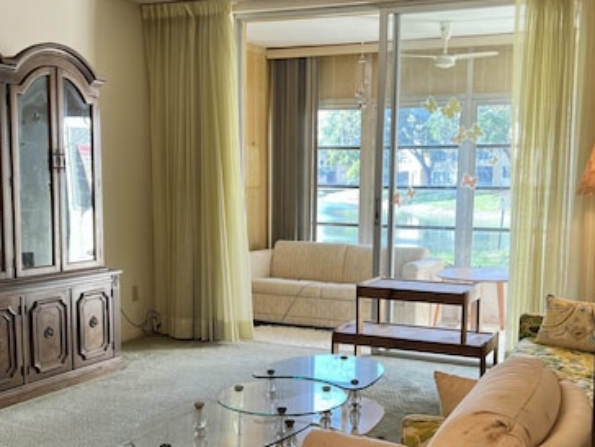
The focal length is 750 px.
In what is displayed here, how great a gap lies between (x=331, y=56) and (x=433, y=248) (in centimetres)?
318

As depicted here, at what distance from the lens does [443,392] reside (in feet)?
7.18

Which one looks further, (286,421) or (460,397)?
(286,421)

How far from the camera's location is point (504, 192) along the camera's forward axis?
514 centimetres

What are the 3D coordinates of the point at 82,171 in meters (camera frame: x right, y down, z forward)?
(-1.39, -0.33, 4.87)

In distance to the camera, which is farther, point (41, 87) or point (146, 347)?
point (146, 347)

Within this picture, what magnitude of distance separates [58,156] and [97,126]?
0.45m

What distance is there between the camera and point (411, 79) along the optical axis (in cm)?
535

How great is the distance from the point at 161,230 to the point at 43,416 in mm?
2252

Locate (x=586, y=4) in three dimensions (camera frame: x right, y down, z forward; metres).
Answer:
(1.74, -1.31, 4.55)

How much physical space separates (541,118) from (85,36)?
3187 mm

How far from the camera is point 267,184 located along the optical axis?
8058 mm

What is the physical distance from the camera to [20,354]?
4.25m

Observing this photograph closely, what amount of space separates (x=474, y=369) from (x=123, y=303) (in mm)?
2698

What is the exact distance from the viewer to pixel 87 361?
15.6 ft

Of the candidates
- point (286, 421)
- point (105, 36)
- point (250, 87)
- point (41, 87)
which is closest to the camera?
point (286, 421)

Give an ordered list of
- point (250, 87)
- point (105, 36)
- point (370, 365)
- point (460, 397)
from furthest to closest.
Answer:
point (250, 87), point (105, 36), point (370, 365), point (460, 397)

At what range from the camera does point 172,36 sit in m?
5.85

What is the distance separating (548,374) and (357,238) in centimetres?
603

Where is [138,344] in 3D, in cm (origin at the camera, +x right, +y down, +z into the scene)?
(-123, 93, 573)

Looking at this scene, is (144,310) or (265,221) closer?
(144,310)

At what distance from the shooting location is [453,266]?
17.4ft

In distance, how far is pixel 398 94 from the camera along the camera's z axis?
17.6 feet
